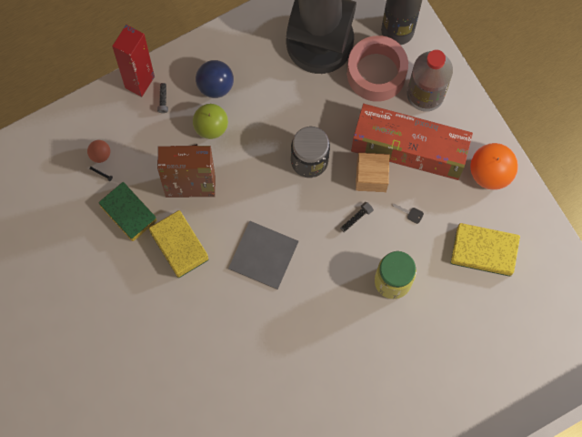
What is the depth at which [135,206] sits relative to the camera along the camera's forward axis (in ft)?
7.523

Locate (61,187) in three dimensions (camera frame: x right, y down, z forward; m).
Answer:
(-0.397, -0.054, 2.326)

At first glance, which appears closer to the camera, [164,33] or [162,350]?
[162,350]

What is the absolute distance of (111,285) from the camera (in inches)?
89.83

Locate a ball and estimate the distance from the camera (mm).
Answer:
(215, 78), 2312 mm

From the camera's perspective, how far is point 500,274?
2.291 meters

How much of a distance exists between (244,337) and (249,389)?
8.8cm

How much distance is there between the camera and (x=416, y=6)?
7.429 feet

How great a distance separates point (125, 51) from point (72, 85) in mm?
1221

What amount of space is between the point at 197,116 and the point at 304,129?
7.55 inches

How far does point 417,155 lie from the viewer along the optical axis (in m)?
2.270

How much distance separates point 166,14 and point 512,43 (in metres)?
0.881

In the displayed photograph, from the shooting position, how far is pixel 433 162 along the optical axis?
2.281 meters

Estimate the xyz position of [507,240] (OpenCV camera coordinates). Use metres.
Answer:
(0.368, 0.038, 2.282)

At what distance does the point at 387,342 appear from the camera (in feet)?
7.416

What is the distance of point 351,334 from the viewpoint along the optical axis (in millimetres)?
2264

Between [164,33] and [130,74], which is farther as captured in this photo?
[164,33]
